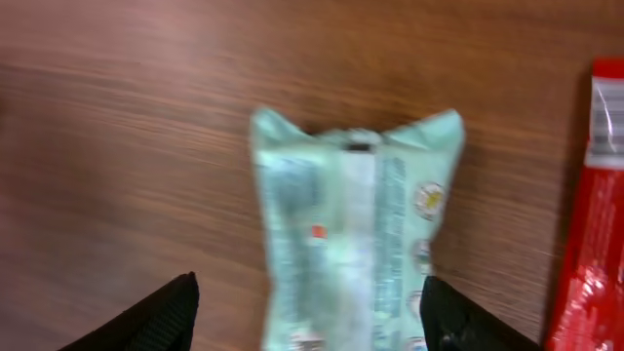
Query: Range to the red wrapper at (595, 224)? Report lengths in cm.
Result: 12.1 centimeters
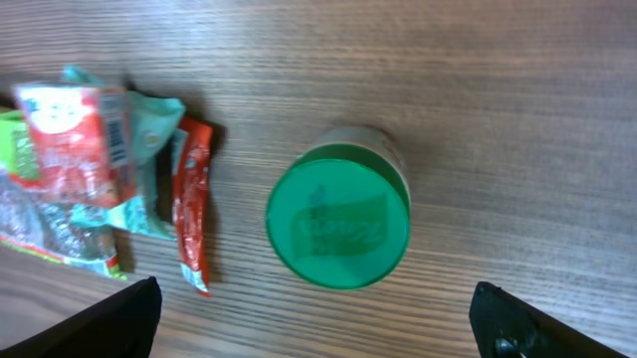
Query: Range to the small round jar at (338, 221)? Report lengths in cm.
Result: 14.4 centimeters
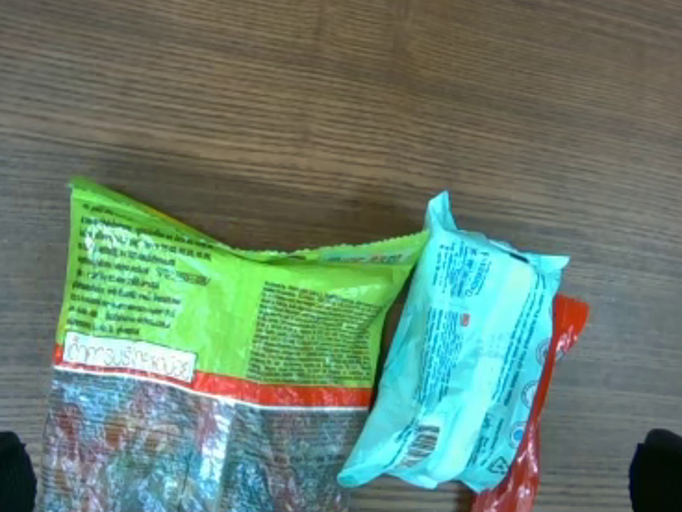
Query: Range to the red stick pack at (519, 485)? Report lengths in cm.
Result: 28.4 centimeters
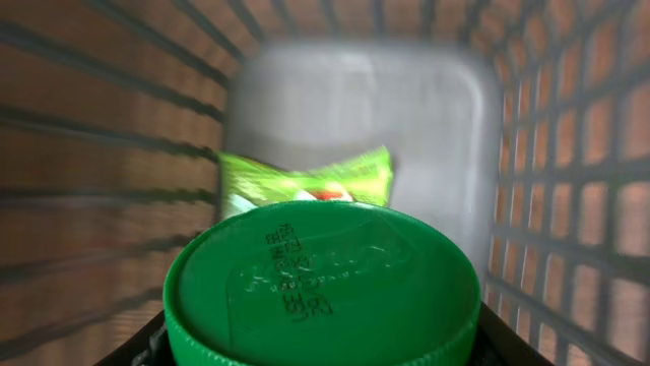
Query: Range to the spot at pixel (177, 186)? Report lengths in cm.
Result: 25.2 centimeters
